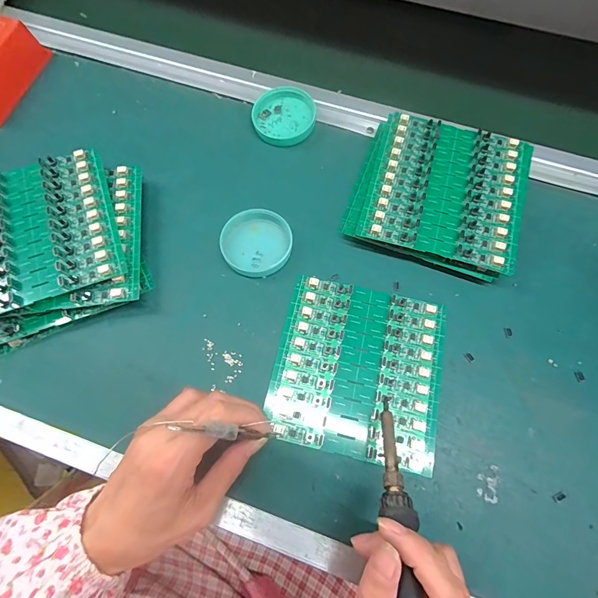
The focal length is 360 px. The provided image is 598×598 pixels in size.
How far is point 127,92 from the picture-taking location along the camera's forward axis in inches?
16.12

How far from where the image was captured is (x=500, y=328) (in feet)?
1.03

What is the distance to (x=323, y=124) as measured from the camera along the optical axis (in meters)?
0.39

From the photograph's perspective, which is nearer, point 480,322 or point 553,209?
point 480,322

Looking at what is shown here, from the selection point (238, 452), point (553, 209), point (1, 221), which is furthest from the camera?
point (553, 209)

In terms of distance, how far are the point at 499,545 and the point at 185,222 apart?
1.202 feet

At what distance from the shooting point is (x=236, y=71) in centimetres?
41.6

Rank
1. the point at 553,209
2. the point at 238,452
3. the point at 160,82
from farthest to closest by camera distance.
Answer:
the point at 160,82, the point at 553,209, the point at 238,452

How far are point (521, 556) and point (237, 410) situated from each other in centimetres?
22.6

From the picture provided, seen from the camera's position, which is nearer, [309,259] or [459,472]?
[459,472]

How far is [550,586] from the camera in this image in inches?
9.82

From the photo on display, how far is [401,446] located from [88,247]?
301mm

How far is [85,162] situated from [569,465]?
0.48m

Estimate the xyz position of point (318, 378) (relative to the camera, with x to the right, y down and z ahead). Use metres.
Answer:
(0.016, 0.065, 0.297)

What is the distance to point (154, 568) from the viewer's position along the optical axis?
368 millimetres

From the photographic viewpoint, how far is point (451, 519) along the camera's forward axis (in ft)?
0.87

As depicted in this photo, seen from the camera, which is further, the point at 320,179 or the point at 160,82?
the point at 160,82

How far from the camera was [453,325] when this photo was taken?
0.32 metres

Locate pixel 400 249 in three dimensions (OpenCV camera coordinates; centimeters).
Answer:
(9.2, -4.4, 32.8)

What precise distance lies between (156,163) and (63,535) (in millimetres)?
324

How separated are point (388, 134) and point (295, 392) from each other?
10.17 inches

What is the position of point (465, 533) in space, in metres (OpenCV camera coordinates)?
(0.119, 0.168, 0.260)

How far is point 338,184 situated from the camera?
1.206ft
